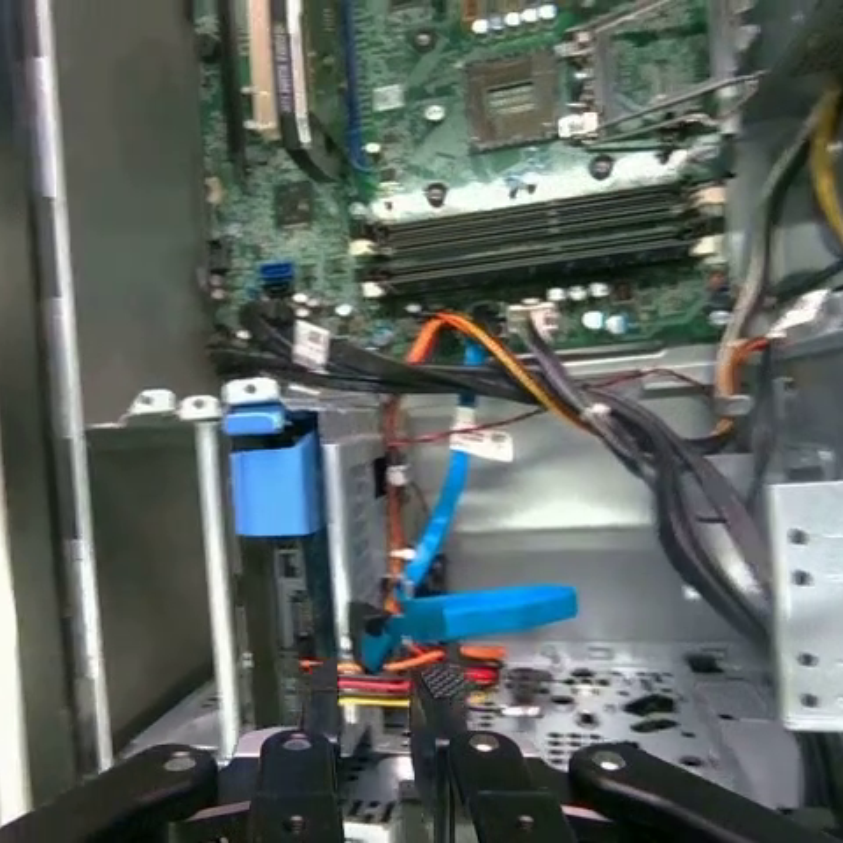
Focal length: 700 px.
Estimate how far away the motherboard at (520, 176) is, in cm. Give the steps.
Real size ≈ 24.7 cm
Endpoints: (208, 176), (727, 176)
Size in pixels = 727 − 208 = 519 px
Depth = focal length × real size / size in pixels = 700 × 24.7 / 519 = 33.3 cm
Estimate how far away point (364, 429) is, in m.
0.266
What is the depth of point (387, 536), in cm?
28.1
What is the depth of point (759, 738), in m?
0.242
